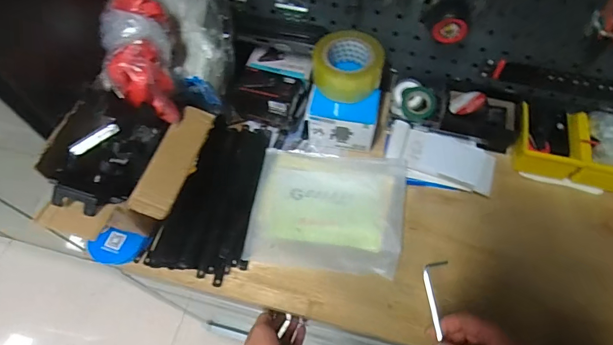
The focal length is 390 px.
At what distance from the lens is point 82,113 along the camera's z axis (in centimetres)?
57.0

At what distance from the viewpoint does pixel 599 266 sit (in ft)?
2.087

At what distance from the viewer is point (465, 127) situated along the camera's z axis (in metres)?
0.731

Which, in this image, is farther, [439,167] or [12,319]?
[12,319]

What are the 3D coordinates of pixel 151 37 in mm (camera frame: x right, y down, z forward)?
(-218, -190, 560)

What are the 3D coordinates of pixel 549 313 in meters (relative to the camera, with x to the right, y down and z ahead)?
(0.404, 0.234, 0.648)

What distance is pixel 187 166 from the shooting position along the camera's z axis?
1.965 ft

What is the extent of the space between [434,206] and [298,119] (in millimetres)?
297

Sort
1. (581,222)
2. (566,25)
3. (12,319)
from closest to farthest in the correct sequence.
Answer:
(566,25)
(581,222)
(12,319)

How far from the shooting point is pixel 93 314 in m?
1.481

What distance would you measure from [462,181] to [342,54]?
31.0 cm

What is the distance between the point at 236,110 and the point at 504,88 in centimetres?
49.5

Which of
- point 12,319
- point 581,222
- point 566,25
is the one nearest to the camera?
point 566,25

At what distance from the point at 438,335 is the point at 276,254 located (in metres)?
0.284

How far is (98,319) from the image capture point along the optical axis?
1.467 m

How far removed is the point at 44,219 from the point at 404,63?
62.0 centimetres

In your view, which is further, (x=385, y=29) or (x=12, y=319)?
(x=12, y=319)

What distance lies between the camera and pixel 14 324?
60.29 inches

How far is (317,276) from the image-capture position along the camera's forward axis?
642mm

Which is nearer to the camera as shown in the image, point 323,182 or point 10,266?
point 323,182

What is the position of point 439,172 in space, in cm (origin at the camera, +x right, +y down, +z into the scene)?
(23.5, 0.0, 68.9)

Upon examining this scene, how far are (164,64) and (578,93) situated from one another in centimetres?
68.5

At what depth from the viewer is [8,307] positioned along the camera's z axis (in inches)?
60.57
